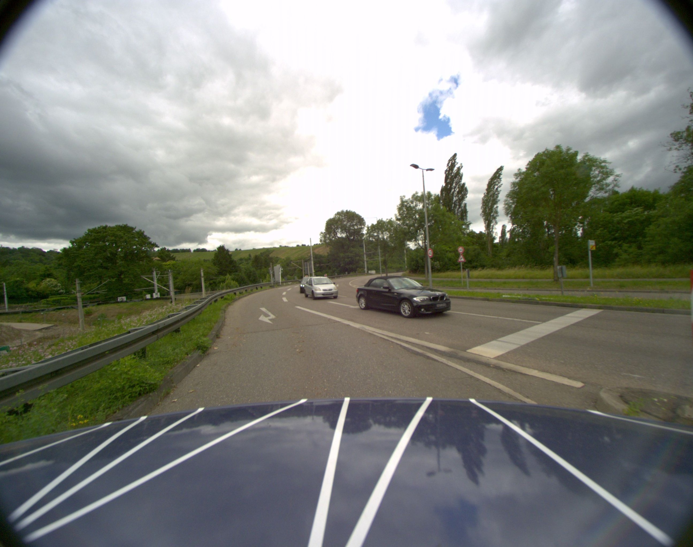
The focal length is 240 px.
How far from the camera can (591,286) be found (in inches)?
593

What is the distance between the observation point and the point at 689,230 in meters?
18.6

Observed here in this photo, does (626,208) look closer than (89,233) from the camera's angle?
Yes

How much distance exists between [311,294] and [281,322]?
24.3 feet

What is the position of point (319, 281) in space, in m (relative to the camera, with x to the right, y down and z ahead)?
(-2.11, 0.40, 18.37)

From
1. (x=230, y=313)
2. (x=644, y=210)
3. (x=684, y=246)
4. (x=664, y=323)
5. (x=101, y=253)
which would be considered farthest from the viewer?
(x=101, y=253)

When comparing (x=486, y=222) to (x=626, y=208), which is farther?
(x=486, y=222)

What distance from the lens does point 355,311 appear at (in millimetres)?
10629

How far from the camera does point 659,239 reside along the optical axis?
1994cm

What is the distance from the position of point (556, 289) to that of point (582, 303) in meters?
8.04

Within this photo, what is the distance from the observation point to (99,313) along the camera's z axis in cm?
4621

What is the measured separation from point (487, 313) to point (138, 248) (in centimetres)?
7413

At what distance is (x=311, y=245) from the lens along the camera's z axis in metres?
64.7

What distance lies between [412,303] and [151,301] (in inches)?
2352

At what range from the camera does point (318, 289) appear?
15564 mm

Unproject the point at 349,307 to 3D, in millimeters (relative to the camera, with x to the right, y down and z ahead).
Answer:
(69, 1563, 12314)

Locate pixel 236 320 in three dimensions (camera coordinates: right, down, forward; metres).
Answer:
(-4.53, 1.80, 9.93)

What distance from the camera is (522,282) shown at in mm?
20342

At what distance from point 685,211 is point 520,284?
43.8 feet

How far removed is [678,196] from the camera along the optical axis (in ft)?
73.5

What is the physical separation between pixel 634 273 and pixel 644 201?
21005mm

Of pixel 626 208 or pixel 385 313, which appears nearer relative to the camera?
pixel 385 313

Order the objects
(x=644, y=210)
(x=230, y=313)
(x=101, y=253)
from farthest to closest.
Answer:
(x=101, y=253) → (x=644, y=210) → (x=230, y=313)
